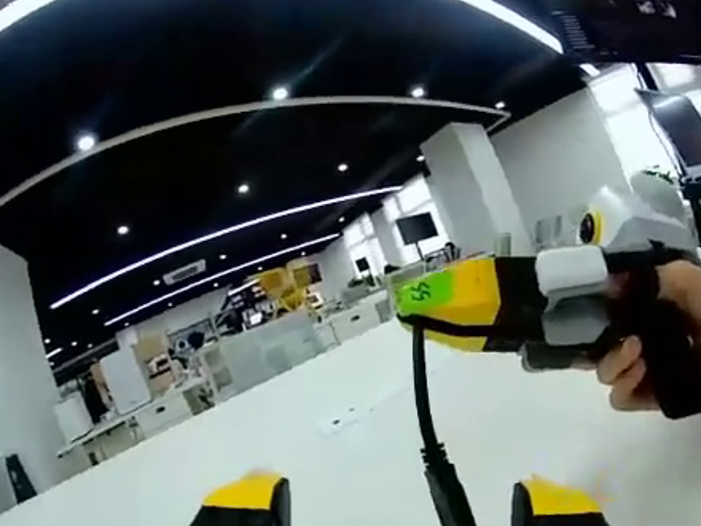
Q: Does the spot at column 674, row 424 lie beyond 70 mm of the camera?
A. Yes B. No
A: A.
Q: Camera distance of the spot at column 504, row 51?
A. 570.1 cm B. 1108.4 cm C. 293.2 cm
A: C.
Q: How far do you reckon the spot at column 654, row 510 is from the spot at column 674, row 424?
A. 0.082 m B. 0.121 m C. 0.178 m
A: A.
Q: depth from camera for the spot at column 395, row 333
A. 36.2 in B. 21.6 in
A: A.
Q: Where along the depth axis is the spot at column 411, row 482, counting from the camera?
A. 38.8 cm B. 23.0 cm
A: B.
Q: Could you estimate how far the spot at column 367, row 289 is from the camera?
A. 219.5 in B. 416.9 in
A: A.
